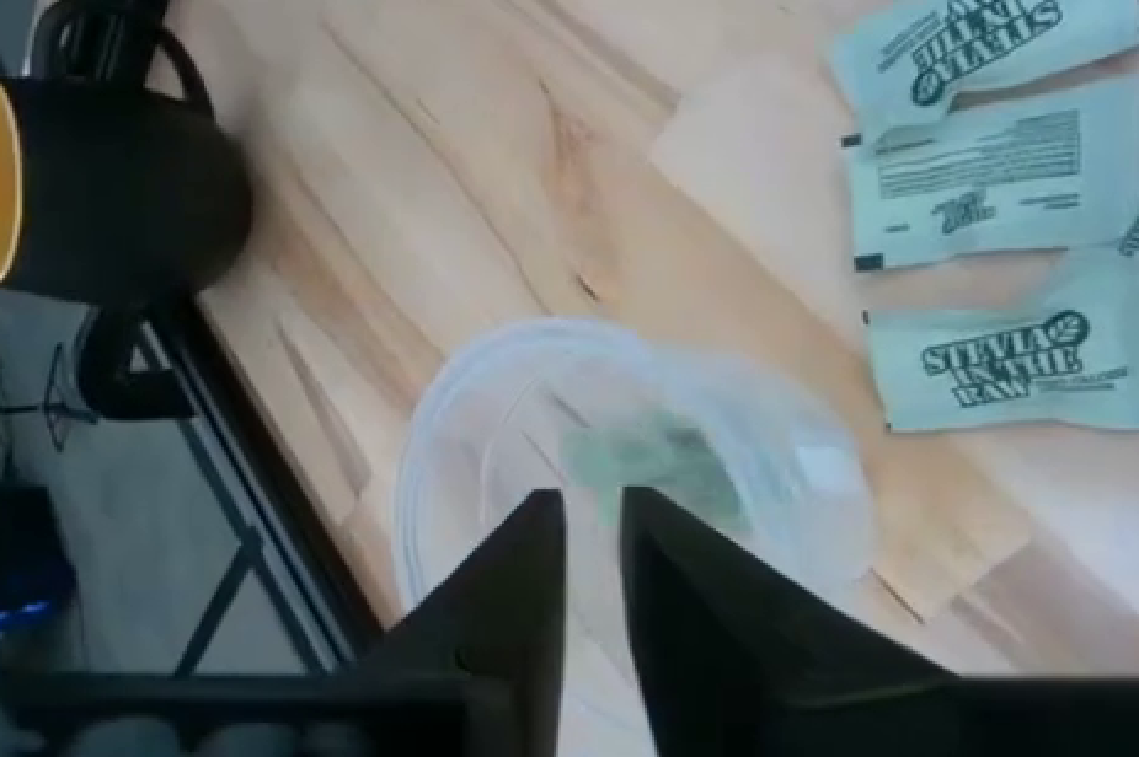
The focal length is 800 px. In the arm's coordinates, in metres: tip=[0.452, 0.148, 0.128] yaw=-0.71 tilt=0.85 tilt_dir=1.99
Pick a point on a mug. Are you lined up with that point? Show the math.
Mug: at (107, 183)
Where the gripper would land if lowered straight down: (933, 453)
Error right in the image ≈ -0.291 m
Error up in the image ≈ 0.101 m
Image right, in the arm's axes = (cos(yaw), sin(yaw)) = (cos(-0.71), sin(-0.71)) = (0.758, -0.652)
Image up, in the arm's axes = (-sin(yaw), cos(yaw)) = (0.652, 0.758)
Move = error right * image right + error up * image up = -0.291 * (0.758, -0.652) + 0.101 * (0.652, 0.758) = (-0.155, 0.266) m
Goal = tip + move = (0.452, 0.148) + (-0.155, 0.266) = (0.297, 0.414) m
Distance to move = sqrt((-0.155)^2 + 0.266^2) = 0.308 m
Lined up (within 0.02 m)? 0.308 >= 0.02, so no
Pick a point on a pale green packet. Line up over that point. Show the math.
Pale green packet: at (1051, 362)
Where the gripper would land if lowered straight down: (933, 453)
Error right in the image ≈ 0.025 m
Error up in the image ≈ 0.023 m
Image right, in the arm's axes = (cos(yaw), sin(yaw)) = (cos(-0.71), sin(-0.71)) = (0.758, -0.652)
Image up, in the arm's axes = (-sin(yaw), cos(yaw)) = (0.652, 0.758)
Move = error right * image right + error up * image up = 0.025 * (0.758, -0.652) + 0.023 * (0.652, 0.758) = (0.034, 0.001) m
Goal = tip + move = (0.452, 0.148) + (0.034, 0.001) = (0.486, 0.149) m
Distance to move = sqrt(0.034^2 + 0.001^2) = 0.034 m
Already lined up (within 0.02 m)? 0.034 >= 0.02, so no
